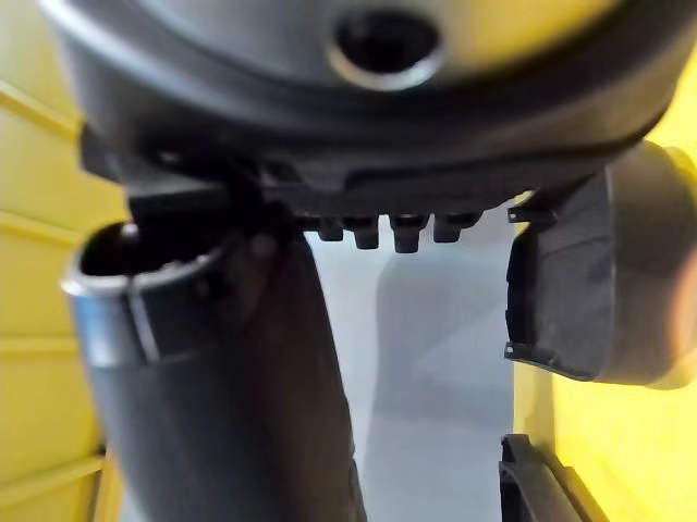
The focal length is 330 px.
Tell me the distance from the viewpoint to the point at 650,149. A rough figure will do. 151 mm
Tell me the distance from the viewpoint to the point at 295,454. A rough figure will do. 60 mm
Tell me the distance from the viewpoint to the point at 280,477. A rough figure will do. 59 mm
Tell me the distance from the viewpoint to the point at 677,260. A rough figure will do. 137 mm
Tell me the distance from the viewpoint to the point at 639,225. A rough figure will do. 143 mm
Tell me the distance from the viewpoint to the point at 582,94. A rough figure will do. 41 mm
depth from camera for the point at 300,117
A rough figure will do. 44 mm
